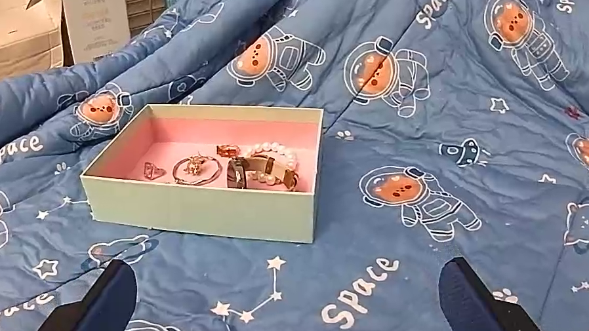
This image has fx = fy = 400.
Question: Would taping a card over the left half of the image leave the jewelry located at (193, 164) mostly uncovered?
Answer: no

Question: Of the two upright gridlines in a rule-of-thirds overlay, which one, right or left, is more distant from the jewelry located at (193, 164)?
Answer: right

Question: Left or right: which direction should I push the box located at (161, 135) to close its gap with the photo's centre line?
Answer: right

